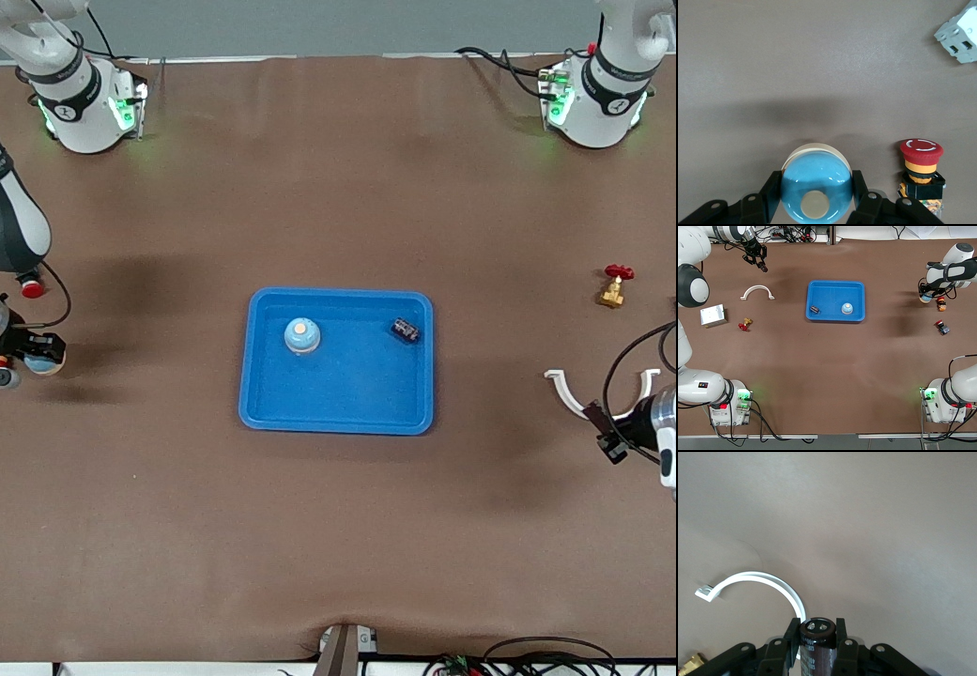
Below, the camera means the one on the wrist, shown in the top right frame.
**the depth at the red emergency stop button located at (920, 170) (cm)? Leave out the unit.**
17.0

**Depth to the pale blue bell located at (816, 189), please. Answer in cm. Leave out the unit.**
12.7

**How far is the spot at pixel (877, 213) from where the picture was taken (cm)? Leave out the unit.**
9.5

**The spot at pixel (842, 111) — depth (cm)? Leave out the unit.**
19.2

